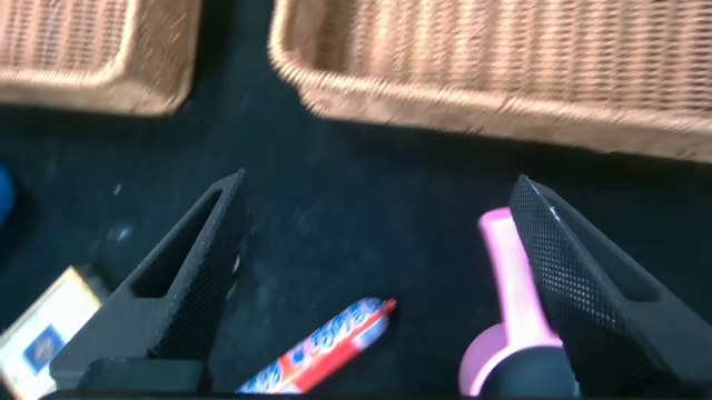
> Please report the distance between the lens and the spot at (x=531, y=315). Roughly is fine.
Somewhere near 8 inches.
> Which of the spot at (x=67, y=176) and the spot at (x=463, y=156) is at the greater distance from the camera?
The spot at (x=67, y=176).
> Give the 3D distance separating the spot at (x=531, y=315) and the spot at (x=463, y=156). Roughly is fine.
Somewhere around 5 inches.
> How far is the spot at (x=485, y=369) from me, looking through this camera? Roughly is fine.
Its depth is about 8 inches.
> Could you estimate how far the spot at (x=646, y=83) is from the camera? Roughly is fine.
Estimated at 9 inches.
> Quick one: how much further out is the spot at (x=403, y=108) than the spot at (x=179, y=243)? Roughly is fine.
The spot at (x=403, y=108) sits 5 inches further back.
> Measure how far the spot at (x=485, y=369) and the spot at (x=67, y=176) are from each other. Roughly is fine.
That's roughly 14 inches.
